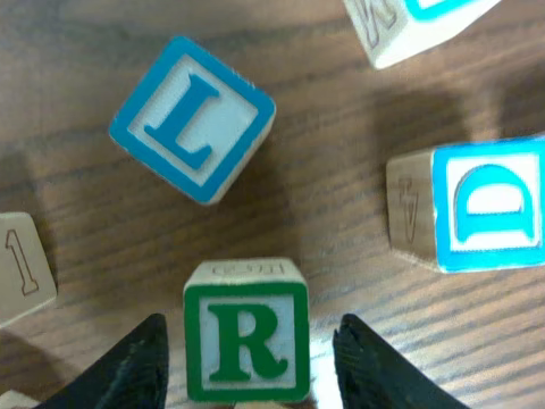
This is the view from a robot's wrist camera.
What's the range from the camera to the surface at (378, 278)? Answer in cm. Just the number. 12.2
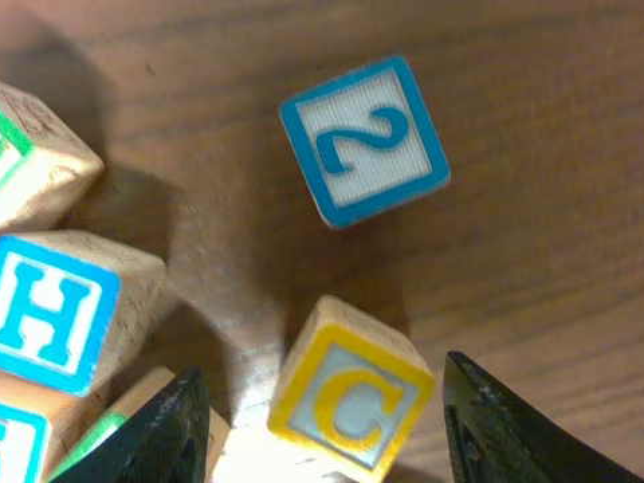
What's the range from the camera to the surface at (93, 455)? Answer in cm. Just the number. 6.2
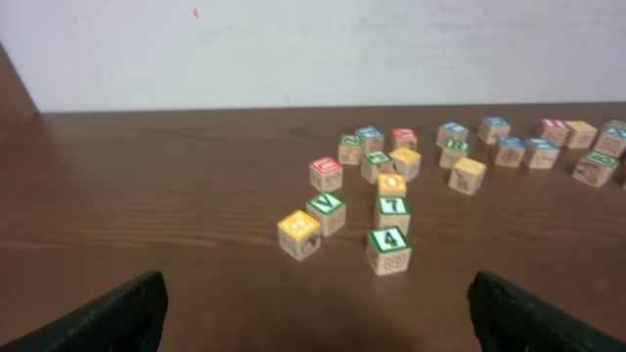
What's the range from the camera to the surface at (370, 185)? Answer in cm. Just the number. 40.1
